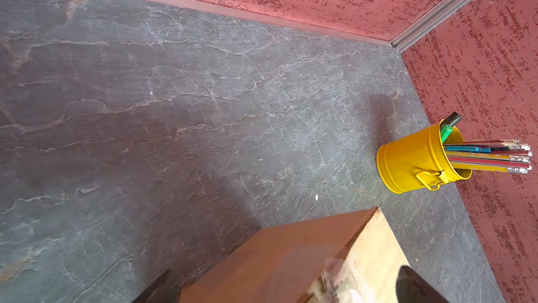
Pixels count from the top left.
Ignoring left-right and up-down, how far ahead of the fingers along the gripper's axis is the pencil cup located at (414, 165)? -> 259 mm
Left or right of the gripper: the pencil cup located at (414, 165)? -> Right
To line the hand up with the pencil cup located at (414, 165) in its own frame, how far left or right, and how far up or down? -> Right: 209 mm; down: 102 mm
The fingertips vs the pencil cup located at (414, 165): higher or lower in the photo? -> Lower
